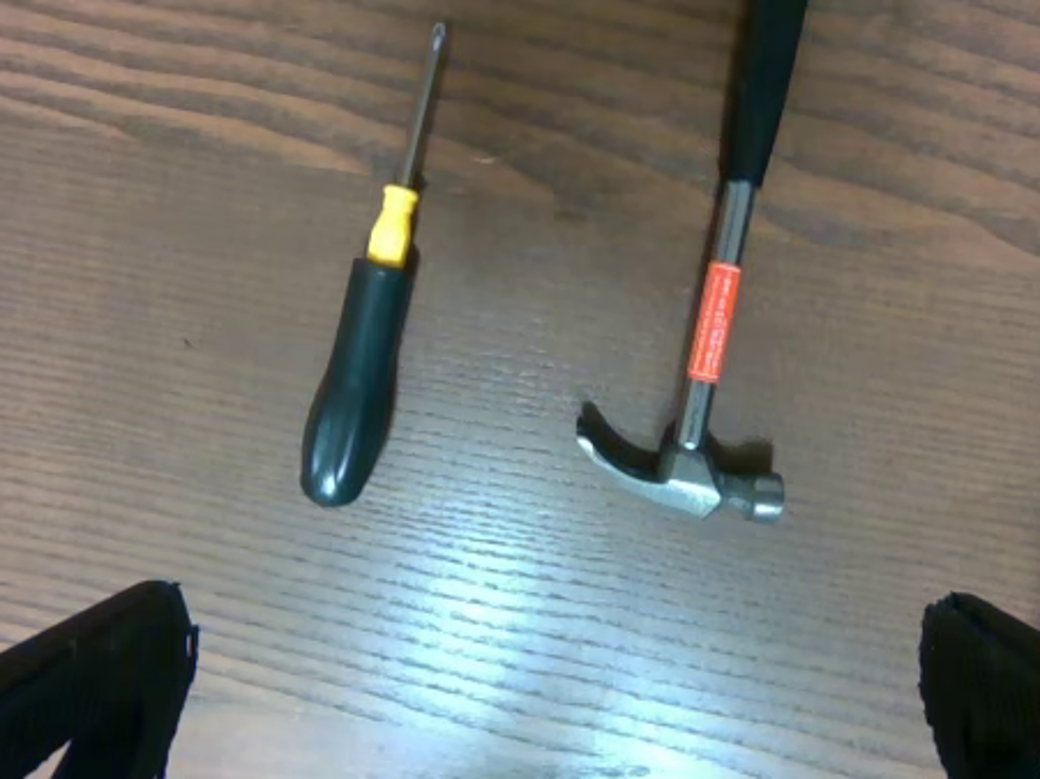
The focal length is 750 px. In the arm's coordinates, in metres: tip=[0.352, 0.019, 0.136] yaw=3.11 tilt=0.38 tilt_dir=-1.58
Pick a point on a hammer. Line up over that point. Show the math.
Hammer: pixel (704, 388)
Where the gripper would land: (560, 436)
Error right in the image: about 0.043 m
Error up in the image: about 0.017 m
Image right, in the arm's axes = (cos(yaw), sin(yaw)) = (cos(3.11), sin(3.11)) = (-1.000, 0.032)
Image up, in the arm's axes = (-sin(yaw), cos(yaw)) = (-0.032, -1.000)
Move = error right * image right + error up * image up = 0.043 * (-1.000, 0.032) + 0.017 * (-0.032, -1.000) = (-0.044, -0.016) m
New position = tip + move = (0.352, 0.019) + (-0.044, -0.016) = (0.308, 0.003) m
Distance to move = sqrt((-0.044)^2 + (-0.016)^2) = 0.047 m
Lined up before moving (within 0.02 m)? 0.047 >= 0.02, so no
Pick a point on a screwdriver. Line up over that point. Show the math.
Screwdriver: pixel (370, 328)
Where the gripper would land: (560, 436)
Error right in the image: about -0.057 m
Error up in the image: about 0.035 m
Image right, in the arm's axes = (cos(yaw), sin(yaw)) = (cos(3.11), sin(3.11)) = (-1.000, 0.032)
Image up, in the arm's axes = (-sin(yaw), cos(yaw)) = (-0.032, -1.000)
Move = error right * image right + error up * image up = -0.057 * (-1.000, 0.032) + 0.035 * (-0.032, -1.000) = (0.056, -0.037) m
New position = tip + move = (0.352, 0.019) + (0.056, -0.037) = (0.408, -0.018) m
Distance to move = sqrt(0.056^2 + (-0.037)^2) = 0.067 m
Lined up before moving (within 0.02 m)? 0.067 >= 0.02, so no
